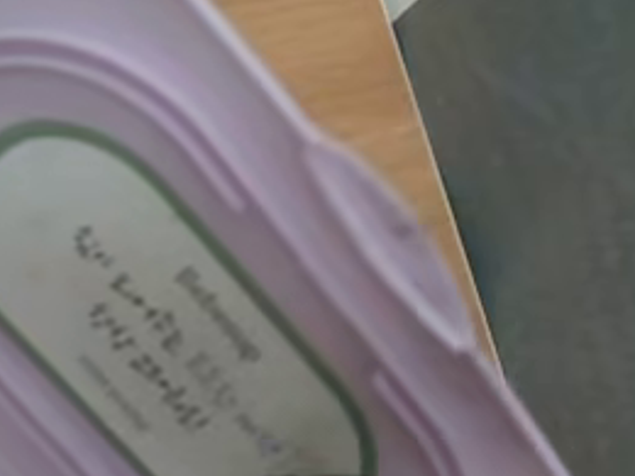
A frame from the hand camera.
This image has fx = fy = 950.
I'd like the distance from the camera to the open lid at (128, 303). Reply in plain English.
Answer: Its depth is about 0.127 metres.
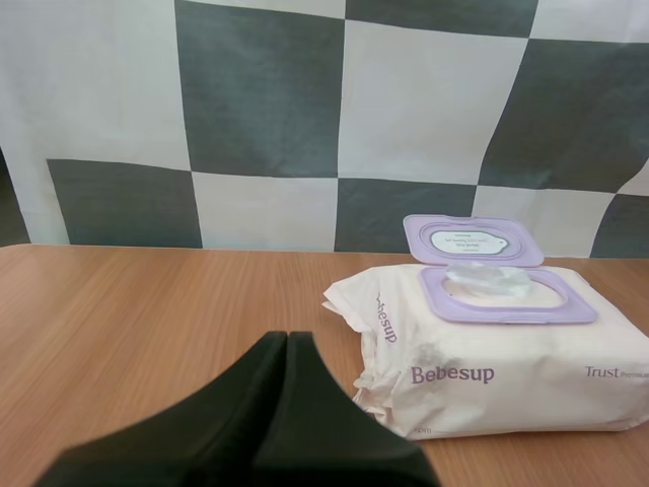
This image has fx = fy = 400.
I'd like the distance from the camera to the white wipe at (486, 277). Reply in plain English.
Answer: Its depth is about 0.274 metres.
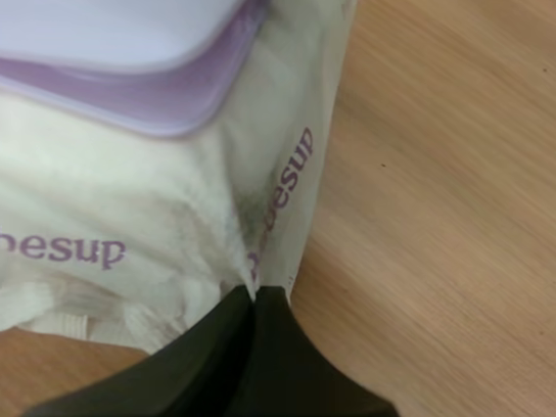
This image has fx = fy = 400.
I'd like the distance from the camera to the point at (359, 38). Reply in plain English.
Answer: Its depth is about 0.237 metres.
